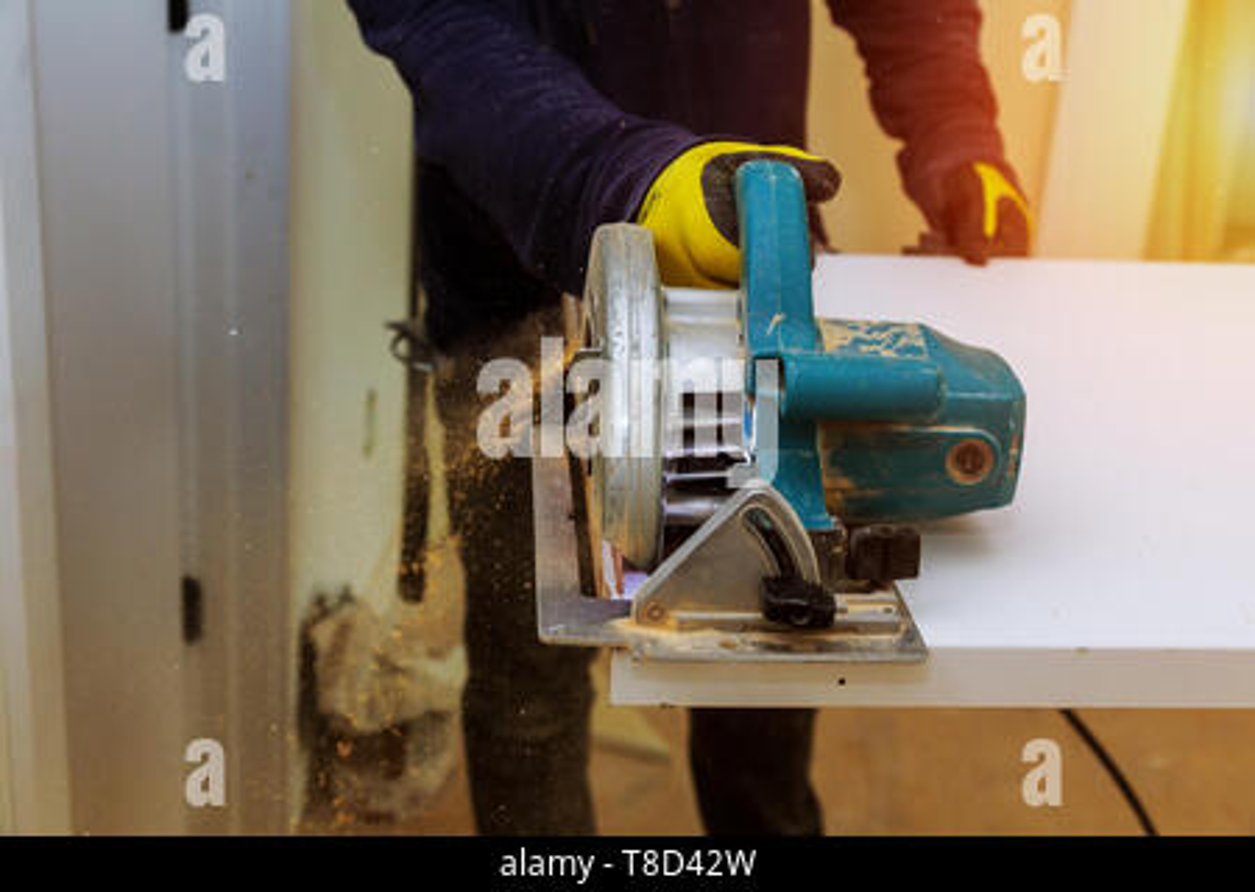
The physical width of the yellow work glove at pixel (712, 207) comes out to 10cm.
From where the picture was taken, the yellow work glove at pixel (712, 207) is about 102cm away.
